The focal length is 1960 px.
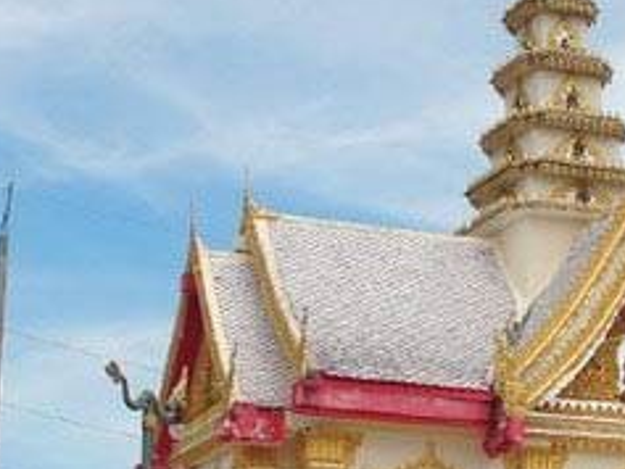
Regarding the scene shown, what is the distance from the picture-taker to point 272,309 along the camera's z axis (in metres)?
22.1

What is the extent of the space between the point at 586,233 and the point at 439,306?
248cm

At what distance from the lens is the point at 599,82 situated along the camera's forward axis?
26.6m

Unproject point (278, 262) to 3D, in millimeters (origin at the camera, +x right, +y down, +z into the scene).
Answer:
(-395, 325, 22839)

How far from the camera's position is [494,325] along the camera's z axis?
2324cm

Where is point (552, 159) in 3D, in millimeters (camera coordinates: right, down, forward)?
(3145, -983, 25562)

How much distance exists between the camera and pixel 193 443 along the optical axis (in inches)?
901

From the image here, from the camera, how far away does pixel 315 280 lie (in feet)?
74.8

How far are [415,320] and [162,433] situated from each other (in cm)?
368

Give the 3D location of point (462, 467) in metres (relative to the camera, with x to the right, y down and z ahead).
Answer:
(1.68, 2.61, 21.71)

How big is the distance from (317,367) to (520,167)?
5.87 meters

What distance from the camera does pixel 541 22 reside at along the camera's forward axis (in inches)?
1057

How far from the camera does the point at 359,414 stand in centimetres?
2093

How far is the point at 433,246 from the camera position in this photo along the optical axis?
24.6m

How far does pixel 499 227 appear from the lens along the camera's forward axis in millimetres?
25297

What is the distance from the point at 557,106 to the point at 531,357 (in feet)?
18.5

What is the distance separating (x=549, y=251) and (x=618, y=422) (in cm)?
336

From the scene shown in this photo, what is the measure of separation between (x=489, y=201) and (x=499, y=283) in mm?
2258
